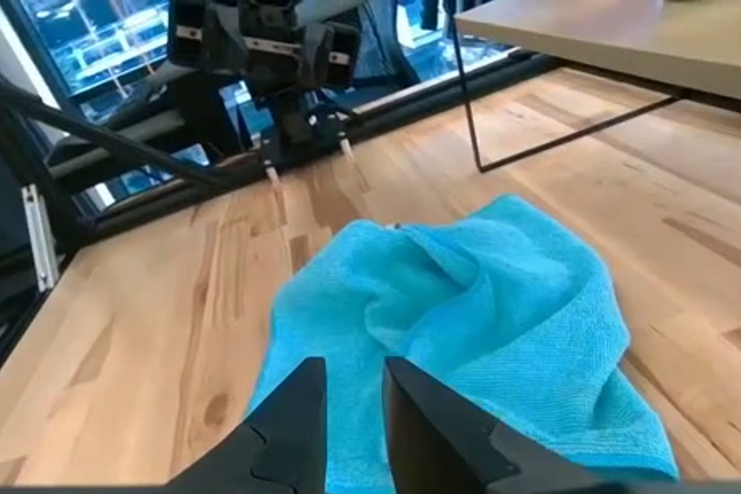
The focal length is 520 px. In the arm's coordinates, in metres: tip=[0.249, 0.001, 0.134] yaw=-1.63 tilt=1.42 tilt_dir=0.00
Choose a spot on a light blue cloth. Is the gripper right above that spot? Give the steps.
Light blue cloth: pixel (478, 297)
Going straight down, the gripper lands: below the picture
Error right in the picture ≈ 0.053 m
Error up in the picture ≈ 0.172 m
Picture right, in the arm's axes = (cos(yaw), sin(yaw)) = (cos(-1.63), sin(-1.63)) = (-0.059, -0.998)
Picture up, in the arm's axes = (-sin(yaw), cos(yaw)) = (0.998, -0.059)
Move = error right × picture right + error up × picture up = 0.053 × (-0.059, -0.998) + 0.172 × (0.998, -0.059) = (0.169, -0.063) m
New position = tip + move = (0.249, 0.001) + (0.169, -0.063) = (0.418, -0.062) m
Length of the move = √(0.169² + (-0.063)²) = 0.180 m
Lined up (within 0.02 m)? 0.180 ≥ 0.02, so no
